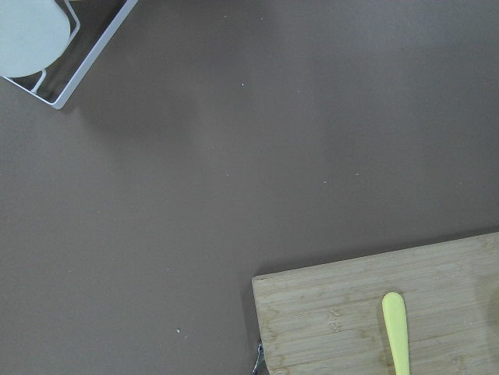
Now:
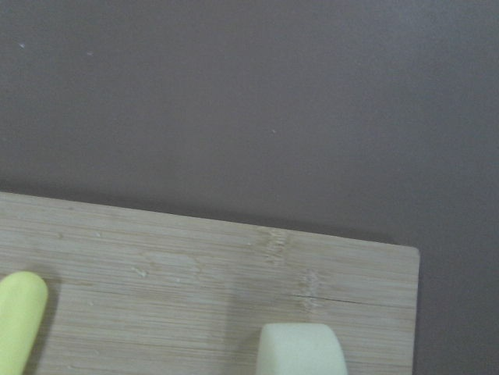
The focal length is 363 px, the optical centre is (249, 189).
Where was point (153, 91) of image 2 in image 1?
[396, 183]
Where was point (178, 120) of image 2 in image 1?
[413, 194]
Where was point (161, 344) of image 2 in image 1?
[456, 308]
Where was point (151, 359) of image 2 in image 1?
[454, 316]
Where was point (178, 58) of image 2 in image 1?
[401, 161]
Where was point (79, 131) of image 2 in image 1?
[370, 217]
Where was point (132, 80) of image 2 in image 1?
[384, 181]
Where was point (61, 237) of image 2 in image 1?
[394, 272]
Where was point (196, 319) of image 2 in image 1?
[467, 291]
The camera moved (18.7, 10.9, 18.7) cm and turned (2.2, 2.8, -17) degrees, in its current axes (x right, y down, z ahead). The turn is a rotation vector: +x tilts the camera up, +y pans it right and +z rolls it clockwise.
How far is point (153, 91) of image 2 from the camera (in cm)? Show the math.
Same point in image 1: (396, 183)
Lens distortion: small
With the camera's turn undone = (396, 183) rotated by (-2.2, -2.8, 17) degrees = (370, 237)
Shift in x = 370 − 153 = 217 px
Pixels from centre = 370 − 249 = 121 px
Depth = (focal length × move right − pixels from centre × move ahead) / shift = (363 × 18.7 − 121 × 18.7) / 217 = (6788.1 − 2262.7) / 217 = 4525.4 / 217 = 20.9 cm
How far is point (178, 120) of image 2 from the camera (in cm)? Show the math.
Same point in image 1: (413, 194)
Lens distortion: small
With the camera's turn undone = (413, 194) rotated by (-2.2, -2.8, 17) degrees = (382, 252)
Shift in x = 382 − 178 = 204 px
Pixels from centre = 382 − 249 = 133 px
Depth = (focal length × move right − pixels from centre × move ahead) / shift = (363 × 18.7 − 133 × 18.7) / 204 = (6788.1 − 2487.1) / 204 = 4301 / 204 = 21.1 cm
